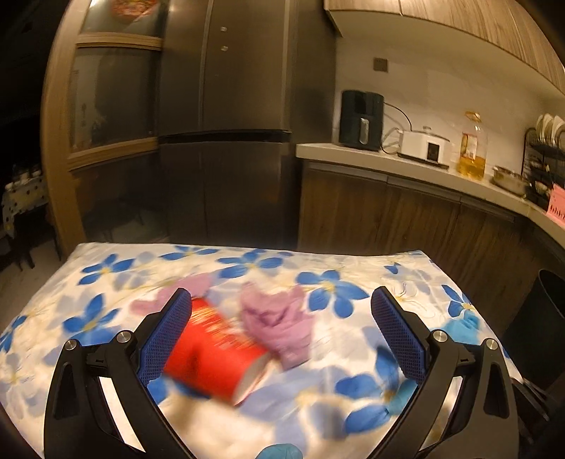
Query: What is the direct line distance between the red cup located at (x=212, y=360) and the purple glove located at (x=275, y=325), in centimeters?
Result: 7.2 centimeters.
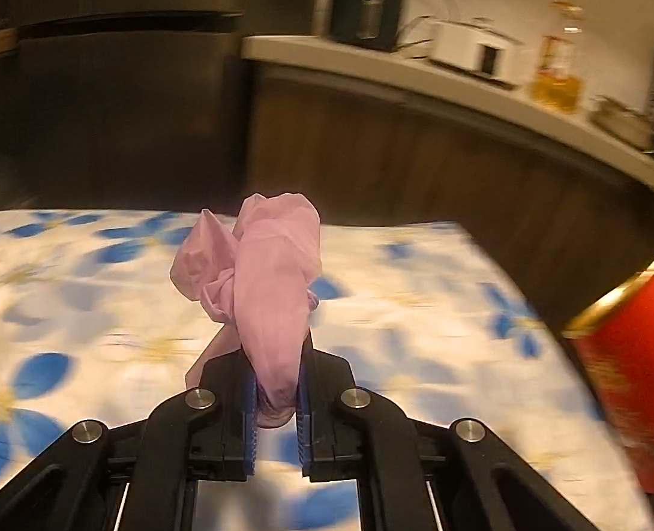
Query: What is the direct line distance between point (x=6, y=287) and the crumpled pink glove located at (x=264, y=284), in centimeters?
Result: 26.1 centimeters.
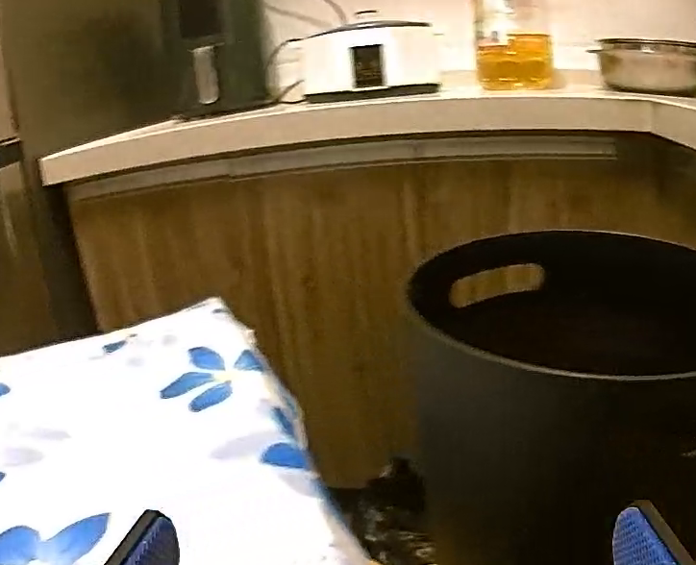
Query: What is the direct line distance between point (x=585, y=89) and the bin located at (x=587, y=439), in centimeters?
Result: 109.5 centimeters.
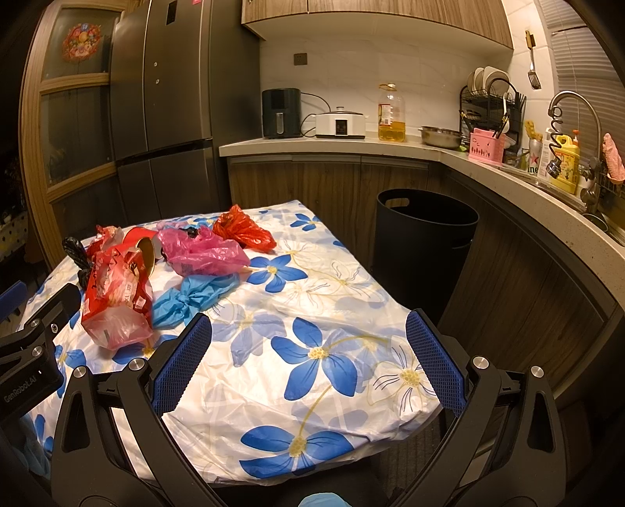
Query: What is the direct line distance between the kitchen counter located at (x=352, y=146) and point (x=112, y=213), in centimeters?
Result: 142.4 centimeters.
